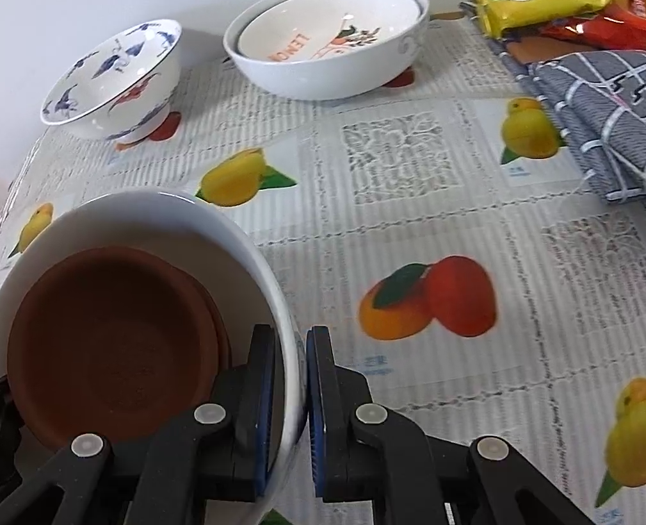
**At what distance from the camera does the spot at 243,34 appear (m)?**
about 0.343 m

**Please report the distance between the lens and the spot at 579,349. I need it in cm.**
about 19.4 cm

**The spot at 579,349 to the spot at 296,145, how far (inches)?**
about 10.1 in

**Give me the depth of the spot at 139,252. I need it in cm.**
about 11.8 cm

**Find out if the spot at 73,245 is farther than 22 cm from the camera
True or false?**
false

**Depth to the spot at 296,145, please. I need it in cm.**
about 31.1 cm

